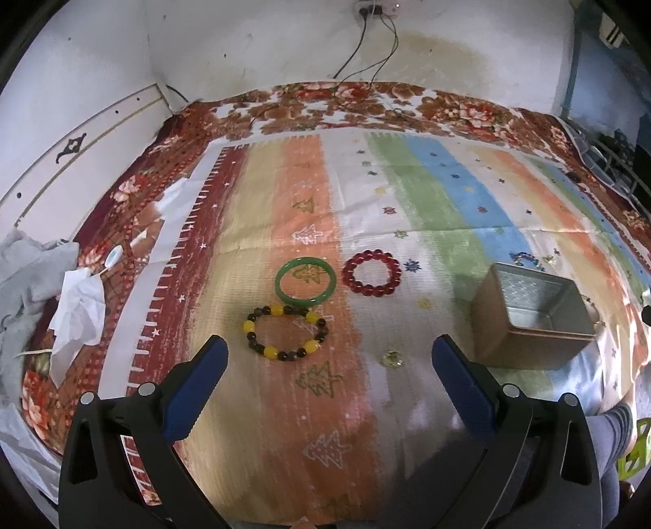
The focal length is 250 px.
<question>How far does the open metal box at (533, 318) lie from the point of view of this shot?
(1) 8.7 cm
(2) 25.1 cm
(3) 14.7 cm</question>
<answer>(2) 25.1 cm</answer>
<question>In this picture, how far from the camera is the surface at (391, 374)?
(1) 22.2 cm
(2) 40.6 cm
(3) 74.3 cm
(4) 135.8 cm</question>
<answer>(1) 22.2 cm</answer>
<question>camera to the small gold trinket at (391, 358) distance pls
(1) 35.7 cm
(2) 54.5 cm
(3) 83.2 cm
(4) 23.3 cm</question>
<answer>(4) 23.3 cm</answer>
<question>Estimate, in the real 3D scene, the distance from the surface at (391, 374) to the open metal box at (533, 318).
(1) 40.6 cm
(2) 22.1 cm</question>
<answer>(2) 22.1 cm</answer>
<question>Determine whether the surface at (229, 323) or the surface at (490, 170) is closer to the camera.
(1) the surface at (490, 170)
(2) the surface at (229, 323)</question>
<answer>(2) the surface at (229, 323)</answer>
<question>I'm trying to figure out if the surface at (392, 312) or the surface at (326, 114) is closer to the camera. Which?
(1) the surface at (326, 114)
(2) the surface at (392, 312)</question>
<answer>(2) the surface at (392, 312)</answer>
